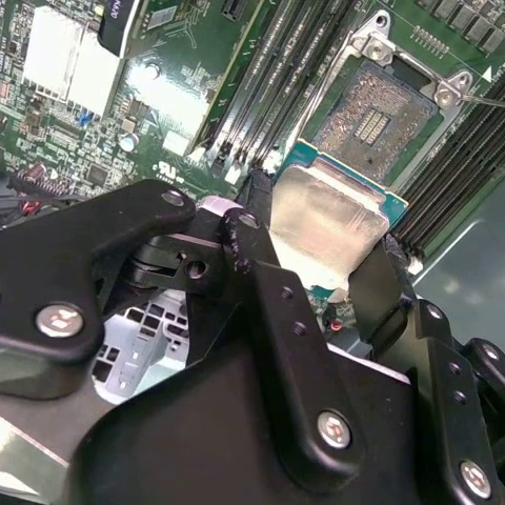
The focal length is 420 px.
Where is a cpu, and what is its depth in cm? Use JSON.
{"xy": [327, 216], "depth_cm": 14.2}
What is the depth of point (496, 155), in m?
0.248
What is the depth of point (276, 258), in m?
0.102
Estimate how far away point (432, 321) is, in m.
0.114
